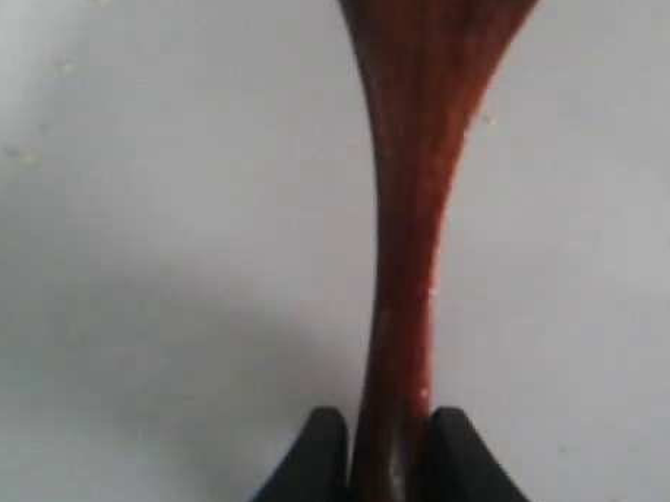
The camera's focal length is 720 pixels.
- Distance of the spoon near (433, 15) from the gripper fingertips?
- 0.071 meters
